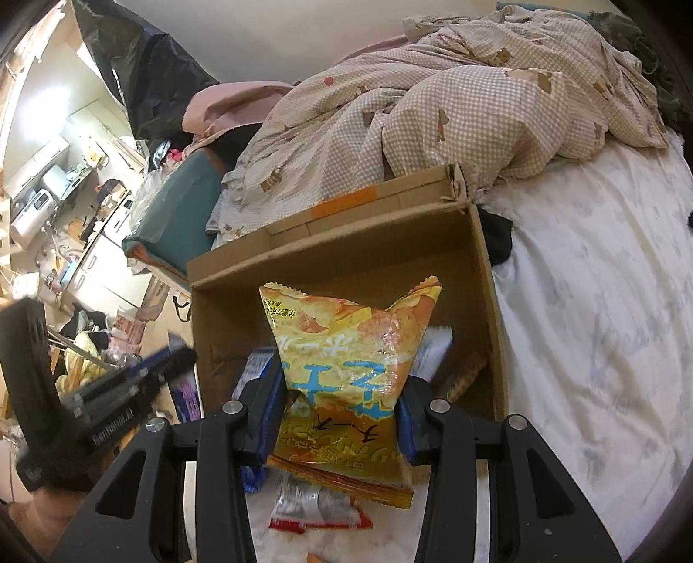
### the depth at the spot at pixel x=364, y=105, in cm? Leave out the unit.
40.5

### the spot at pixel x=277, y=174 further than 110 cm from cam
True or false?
False

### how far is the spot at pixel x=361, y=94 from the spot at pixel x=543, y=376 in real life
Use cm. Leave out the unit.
53.2

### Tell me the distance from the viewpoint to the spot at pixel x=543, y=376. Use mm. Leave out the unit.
190

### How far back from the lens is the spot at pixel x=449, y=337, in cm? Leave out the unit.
17.9

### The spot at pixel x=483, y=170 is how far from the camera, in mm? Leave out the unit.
298

